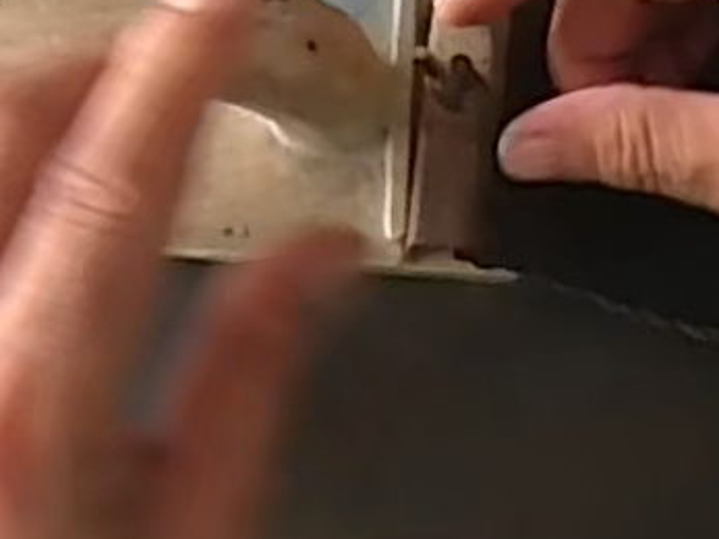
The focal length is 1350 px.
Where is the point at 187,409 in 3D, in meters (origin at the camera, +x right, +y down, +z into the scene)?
(-0.031, 0.025, 0.246)

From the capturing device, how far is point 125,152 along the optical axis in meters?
0.217

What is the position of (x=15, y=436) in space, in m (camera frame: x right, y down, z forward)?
(-0.053, 0.026, 0.206)

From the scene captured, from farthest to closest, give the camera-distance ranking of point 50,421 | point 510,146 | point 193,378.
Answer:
point 510,146, point 193,378, point 50,421

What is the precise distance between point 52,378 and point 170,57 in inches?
2.25

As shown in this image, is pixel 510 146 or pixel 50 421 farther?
pixel 510 146

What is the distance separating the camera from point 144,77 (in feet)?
0.727

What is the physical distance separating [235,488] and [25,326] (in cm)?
5.4

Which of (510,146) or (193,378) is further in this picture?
(510,146)

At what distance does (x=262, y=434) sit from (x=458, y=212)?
0.088 meters

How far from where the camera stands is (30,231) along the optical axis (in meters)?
0.214

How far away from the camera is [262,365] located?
248 millimetres

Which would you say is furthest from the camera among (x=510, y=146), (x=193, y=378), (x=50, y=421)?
(x=510, y=146)

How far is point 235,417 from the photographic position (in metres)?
0.246

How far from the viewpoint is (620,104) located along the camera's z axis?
0.294m

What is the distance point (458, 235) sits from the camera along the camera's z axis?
0.312 metres

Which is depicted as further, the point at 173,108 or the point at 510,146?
the point at 510,146

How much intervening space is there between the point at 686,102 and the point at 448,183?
0.054 metres

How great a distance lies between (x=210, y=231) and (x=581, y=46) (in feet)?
0.313

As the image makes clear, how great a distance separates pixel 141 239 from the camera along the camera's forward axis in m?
0.216

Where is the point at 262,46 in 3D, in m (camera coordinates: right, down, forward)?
(-0.020, -0.046, 0.279)

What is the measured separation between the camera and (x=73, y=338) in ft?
0.688
